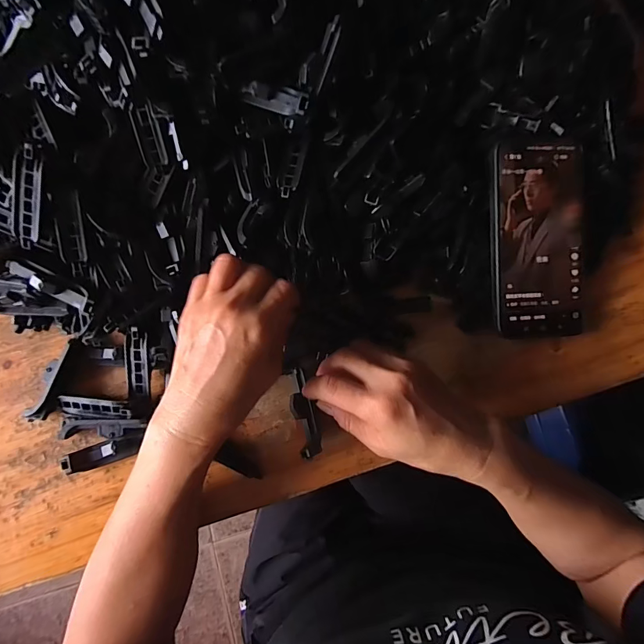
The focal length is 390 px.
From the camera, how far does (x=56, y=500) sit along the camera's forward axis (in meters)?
0.295

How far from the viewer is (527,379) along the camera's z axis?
1.129 feet

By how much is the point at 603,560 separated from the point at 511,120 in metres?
0.353

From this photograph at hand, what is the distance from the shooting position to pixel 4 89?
0.271 meters

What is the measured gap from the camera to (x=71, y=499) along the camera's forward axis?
296 mm

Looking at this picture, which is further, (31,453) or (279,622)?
(279,622)

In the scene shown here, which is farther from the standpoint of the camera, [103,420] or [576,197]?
[576,197]

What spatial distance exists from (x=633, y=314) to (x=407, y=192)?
0.236 meters

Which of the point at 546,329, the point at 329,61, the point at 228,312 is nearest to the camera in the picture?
the point at 228,312

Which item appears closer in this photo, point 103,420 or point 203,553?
point 103,420

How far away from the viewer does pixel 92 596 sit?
0.249 meters

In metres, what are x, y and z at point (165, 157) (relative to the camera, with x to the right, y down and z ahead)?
(-0.120, -0.125, 0.299)

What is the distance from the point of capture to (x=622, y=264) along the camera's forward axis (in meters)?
0.379

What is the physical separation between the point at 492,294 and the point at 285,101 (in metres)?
0.224

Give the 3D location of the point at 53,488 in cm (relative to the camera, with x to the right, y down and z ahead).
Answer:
(-21.4, 13.2, 29.7)

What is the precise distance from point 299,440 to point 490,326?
0.191 m

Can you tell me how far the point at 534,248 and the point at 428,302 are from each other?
95 millimetres

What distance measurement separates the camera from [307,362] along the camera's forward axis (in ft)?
1.067

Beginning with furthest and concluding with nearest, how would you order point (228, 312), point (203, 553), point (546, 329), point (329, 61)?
point (203, 553), point (546, 329), point (329, 61), point (228, 312)

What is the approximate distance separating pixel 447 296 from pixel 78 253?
300mm

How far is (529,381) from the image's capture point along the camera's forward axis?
0.344 metres

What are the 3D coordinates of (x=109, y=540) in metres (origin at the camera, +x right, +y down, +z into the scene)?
(-0.142, 0.145, 0.250)

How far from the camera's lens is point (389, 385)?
10.36 inches
